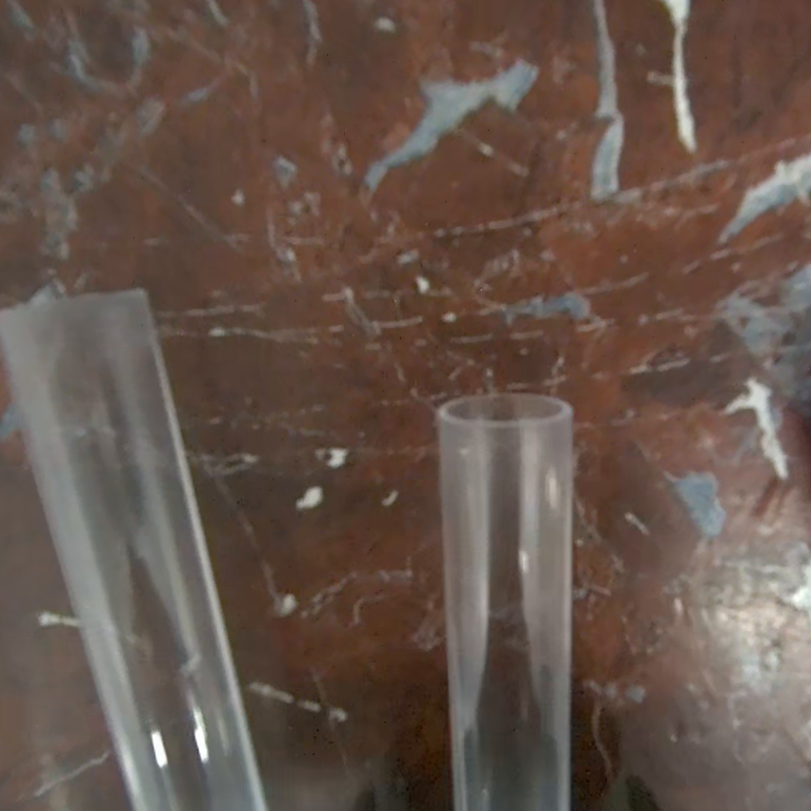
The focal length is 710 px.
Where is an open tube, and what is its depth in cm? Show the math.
Position in the image: (506, 610)
Opposite edges: (450, 725), (570, 721)
Apparent span = √((570 − 450)² + (725 − 721)²) = 120 px
Physical span ≈ 1.6 cm
Depth = focal length × physical span ÷ apparent span = 710 × 1.6 ÷ 120 = 9.5 cm
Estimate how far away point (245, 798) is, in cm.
10.0
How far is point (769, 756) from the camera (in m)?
0.097
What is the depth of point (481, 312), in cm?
8.5
